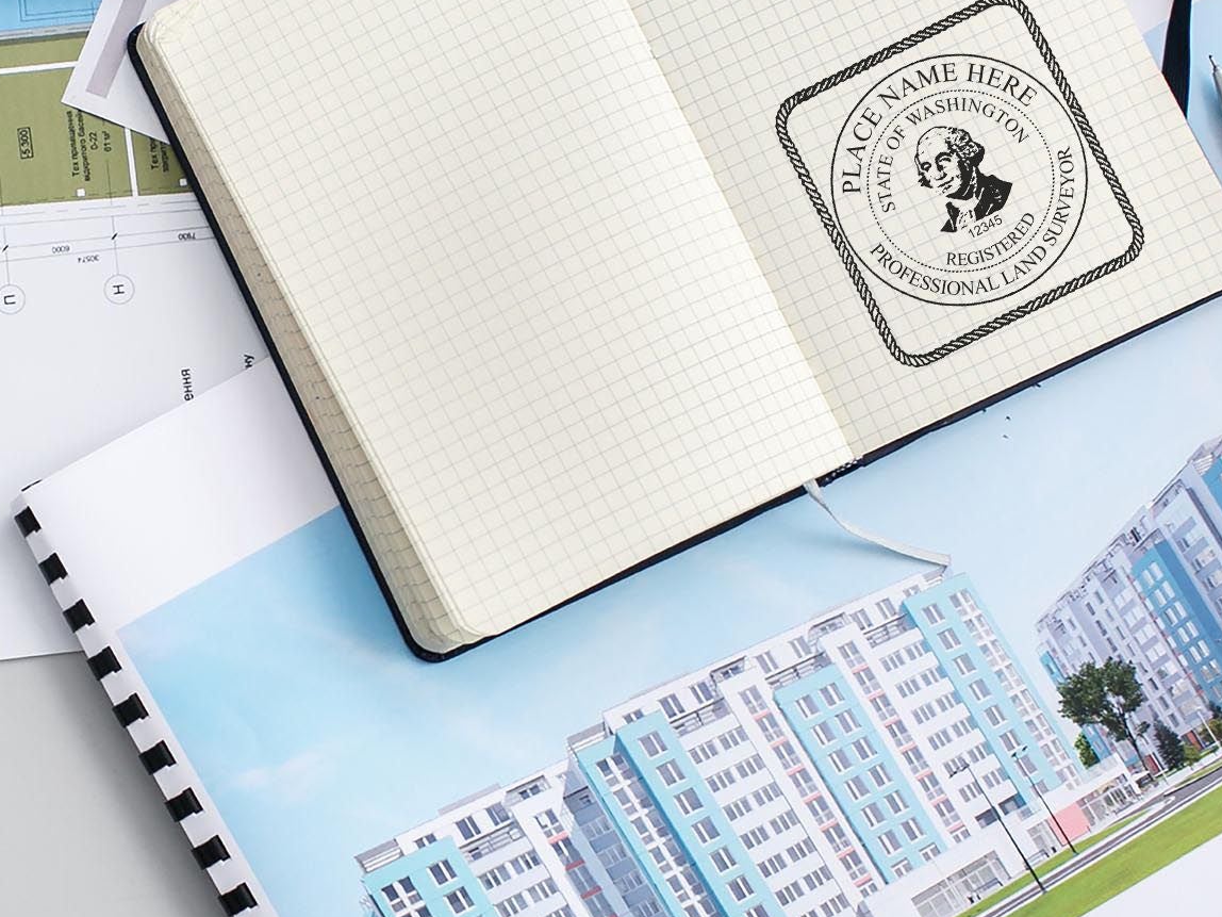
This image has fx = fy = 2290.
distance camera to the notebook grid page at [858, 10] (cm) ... 59
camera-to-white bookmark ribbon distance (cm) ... 60
